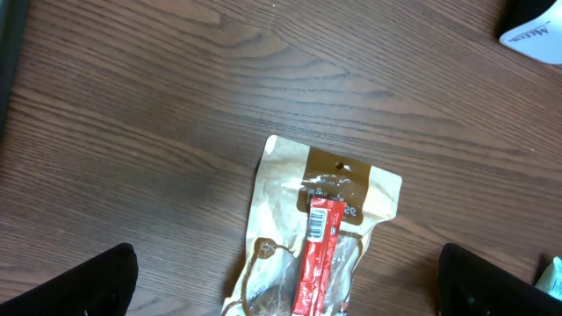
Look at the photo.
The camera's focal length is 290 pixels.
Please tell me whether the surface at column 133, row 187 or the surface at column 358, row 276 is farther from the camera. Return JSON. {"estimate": "surface at column 358, row 276"}
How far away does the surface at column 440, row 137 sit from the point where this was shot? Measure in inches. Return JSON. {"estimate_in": 12.3}
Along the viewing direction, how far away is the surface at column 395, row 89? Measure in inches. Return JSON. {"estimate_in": 11.6}
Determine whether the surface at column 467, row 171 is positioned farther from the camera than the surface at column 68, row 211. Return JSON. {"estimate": true}
